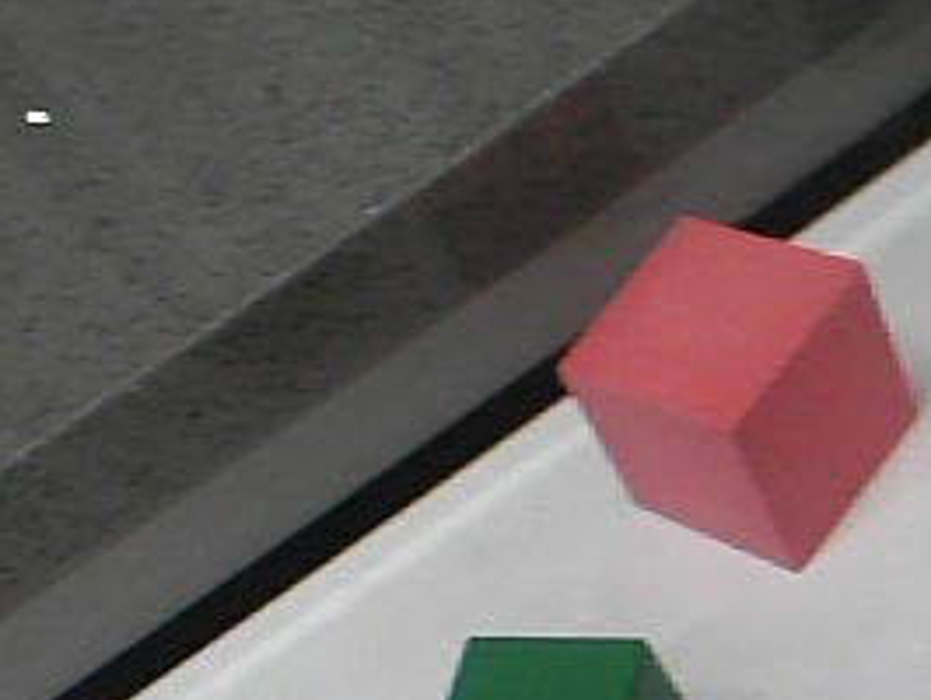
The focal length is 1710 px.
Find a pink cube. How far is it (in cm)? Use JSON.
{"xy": [740, 383], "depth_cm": 42.1}
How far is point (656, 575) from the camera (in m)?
0.473
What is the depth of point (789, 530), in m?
0.444
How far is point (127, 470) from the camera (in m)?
0.474
